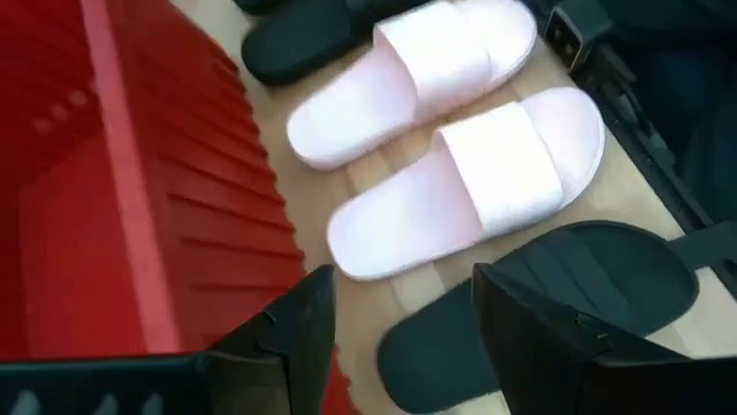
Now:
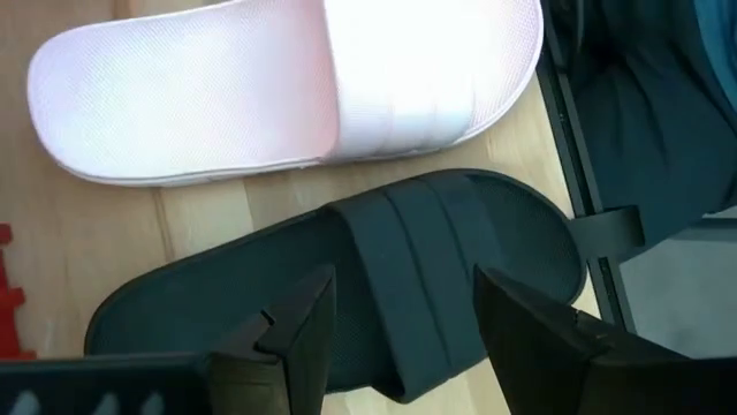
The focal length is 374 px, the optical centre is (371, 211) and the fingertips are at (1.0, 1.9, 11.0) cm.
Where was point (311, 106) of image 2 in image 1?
[462, 212]
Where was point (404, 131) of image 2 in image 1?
[520, 213]
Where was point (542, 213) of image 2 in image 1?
[642, 241]
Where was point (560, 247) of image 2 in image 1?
[666, 263]
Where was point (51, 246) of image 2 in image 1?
[345, 318]
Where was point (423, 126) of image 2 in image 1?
[530, 207]
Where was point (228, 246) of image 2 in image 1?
[434, 303]
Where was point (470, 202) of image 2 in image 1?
[576, 246]
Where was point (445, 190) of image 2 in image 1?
[556, 244]
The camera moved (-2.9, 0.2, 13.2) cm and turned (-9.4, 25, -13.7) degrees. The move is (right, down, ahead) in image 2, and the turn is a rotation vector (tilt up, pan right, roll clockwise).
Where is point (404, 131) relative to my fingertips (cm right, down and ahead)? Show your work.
Same point in image 1: (520, 213)
Lens distortion: small
Corrected for the turn = (520, 213) rotated by (9.4, -25, 13.7) degrees = (354, 167)
Parallax in x = 354 − 404 = -50 px
Pixels from centre = 354 − 371 = -17 px
Depth = (focal length × move right − pixels from centre × move ahead) ÷ parallax = (374 × (-2.9) − (-17) × 13.2) ÷ (-50) = (-1084.6 − (-224.4)) ÷ (-50) = -860.2 ÷ (-50) = 17.2 cm
Right of the camera = (x − centre x) × depth ÷ focal length = (404 − 371) × 17.2 ÷ 374 = 1.5 cm
Down from the camera = (y − centre y) × depth ÷ focal length = (131 − 211) × 17.2 ÷ 374 = -3.7 cm
From the fingertips = (right, down, depth) − fingertips = (1.5, -3.7, 17.2) − (1.0, 1.9, 11.0) = (0.5, -5.6, 6.2) cm
Between the fingers? no
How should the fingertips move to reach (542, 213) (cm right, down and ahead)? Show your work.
Same point in image 1: (642, 241)
Lens distortion: small
Corrected for the turn = (642, 241) rotated by (9.4, -25, 13.7) degrees = (438, 214)
Parallax in x = 438 − 542 = -104 px
Pixels from centre = 438 − 371 = 67 px
Depth = (focal length × move right − pixels from centre × move ahead) ÷ parallax = (374 × (-2.9) − 67 × 13.2) ÷ (-104) = (-1084.6 − 884.4) ÷ (-104) = -1969 ÷ (-104) = 18.9 cm
Right of the camera = (x − centre x) × depth ÷ focal length = (542 − 371) × 18.9 ÷ 374 = 8.6 cm
Down from the camera = (y − centre y) × depth ÷ focal length = (213 − 211) × 18.9 ÷ 374 = 0.1 cm
From the fingertips = (right, down, depth) − fingertips = (8.6, 0.1, 18.9) − (1.0, 1.9, 11.0) = (7.6, -1.8, 7.9) cm
Between the fingers? no
